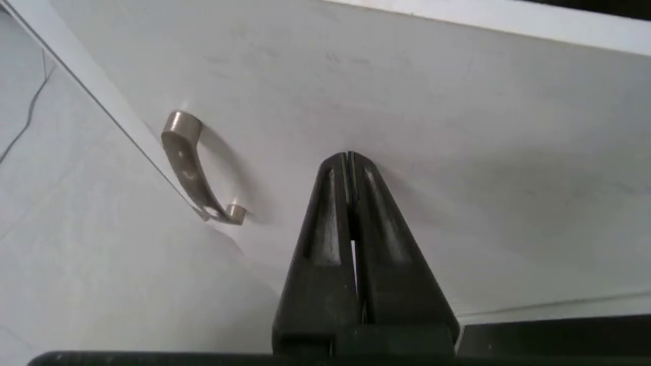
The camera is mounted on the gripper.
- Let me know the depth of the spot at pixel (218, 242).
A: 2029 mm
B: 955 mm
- B
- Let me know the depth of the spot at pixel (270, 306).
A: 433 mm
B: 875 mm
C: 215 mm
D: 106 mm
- B
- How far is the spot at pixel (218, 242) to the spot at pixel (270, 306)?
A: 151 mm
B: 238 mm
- B
